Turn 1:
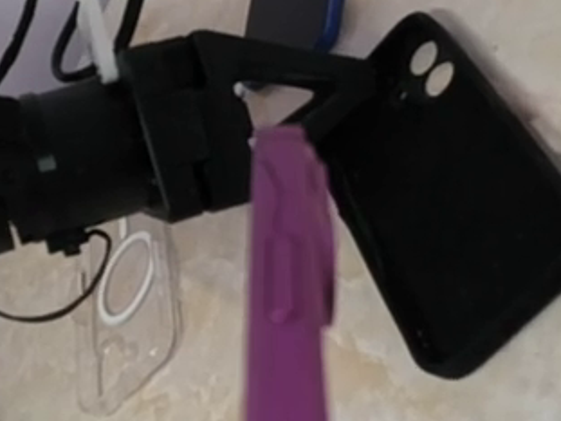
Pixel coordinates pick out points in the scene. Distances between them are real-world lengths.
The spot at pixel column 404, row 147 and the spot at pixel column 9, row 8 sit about 47 centimetres from each other.
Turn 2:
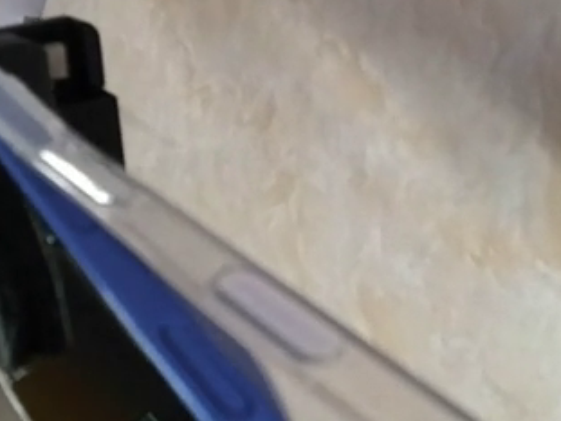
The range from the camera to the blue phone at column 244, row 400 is 10 centimetres.
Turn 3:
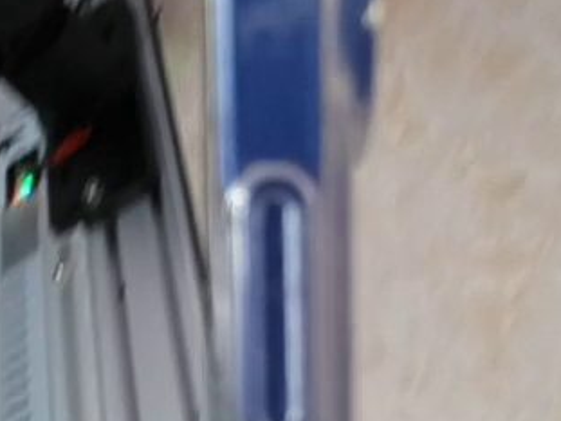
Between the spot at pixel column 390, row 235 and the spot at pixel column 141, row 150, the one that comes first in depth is the spot at pixel column 390, row 235.
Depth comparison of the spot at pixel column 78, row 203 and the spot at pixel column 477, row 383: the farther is the spot at pixel column 78, row 203.
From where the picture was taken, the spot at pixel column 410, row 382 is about 35 centimetres away.
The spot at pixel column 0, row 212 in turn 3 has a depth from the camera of 55 centimetres.
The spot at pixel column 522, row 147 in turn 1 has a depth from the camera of 31 centimetres.
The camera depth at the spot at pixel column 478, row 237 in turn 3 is 37 centimetres.
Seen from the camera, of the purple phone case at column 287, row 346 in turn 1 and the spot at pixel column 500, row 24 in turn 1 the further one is the spot at pixel column 500, row 24 in turn 1.
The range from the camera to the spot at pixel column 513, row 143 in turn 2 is 26 centimetres.
